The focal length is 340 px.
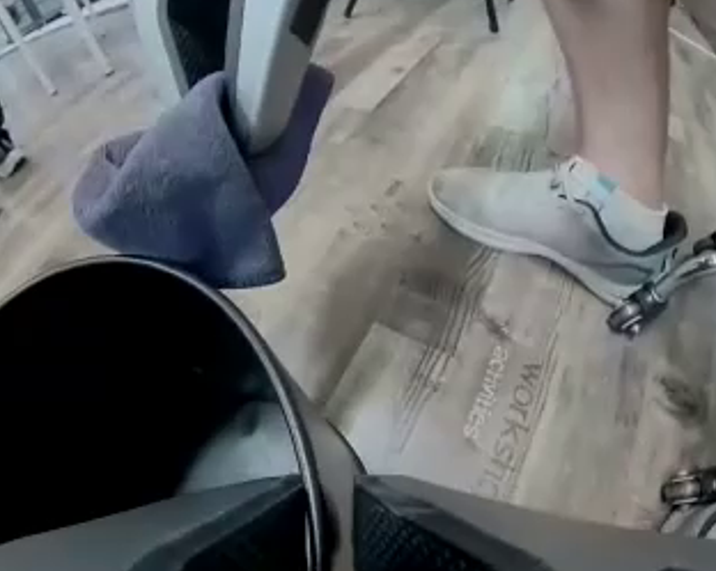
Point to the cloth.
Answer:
(184,196)

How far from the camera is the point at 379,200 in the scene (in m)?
0.481

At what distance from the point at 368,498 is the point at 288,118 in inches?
6.07

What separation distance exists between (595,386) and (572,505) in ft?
0.407

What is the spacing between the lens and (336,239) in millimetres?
451

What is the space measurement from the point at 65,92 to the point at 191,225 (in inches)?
63.51

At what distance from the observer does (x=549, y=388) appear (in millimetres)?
326

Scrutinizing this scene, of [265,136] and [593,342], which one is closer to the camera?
[265,136]

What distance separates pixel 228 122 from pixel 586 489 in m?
0.402

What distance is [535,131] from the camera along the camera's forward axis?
0.546 meters

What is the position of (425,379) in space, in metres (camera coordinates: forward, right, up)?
(0.344, 0.070, -0.095)

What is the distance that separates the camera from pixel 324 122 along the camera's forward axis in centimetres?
60.4

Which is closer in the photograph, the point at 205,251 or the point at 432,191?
the point at 205,251

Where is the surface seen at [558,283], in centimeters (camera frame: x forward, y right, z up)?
(39.0, 24.1, 0.5)

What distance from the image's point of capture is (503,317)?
373 millimetres

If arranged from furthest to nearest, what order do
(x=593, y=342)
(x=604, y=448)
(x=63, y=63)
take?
(x=63, y=63)
(x=593, y=342)
(x=604, y=448)

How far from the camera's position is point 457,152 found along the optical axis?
526mm

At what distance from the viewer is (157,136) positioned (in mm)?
116
